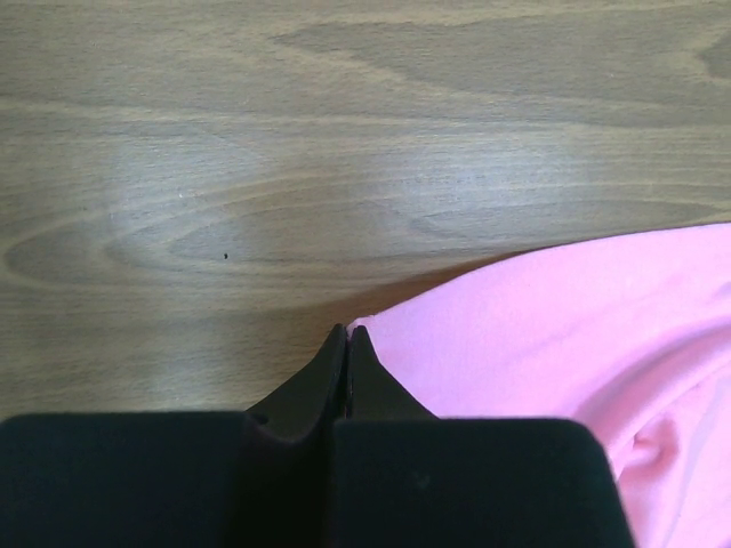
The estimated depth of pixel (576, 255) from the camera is 8 inches.
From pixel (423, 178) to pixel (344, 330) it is 3 inches.
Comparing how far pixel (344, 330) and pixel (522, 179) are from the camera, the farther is pixel (522, 179).
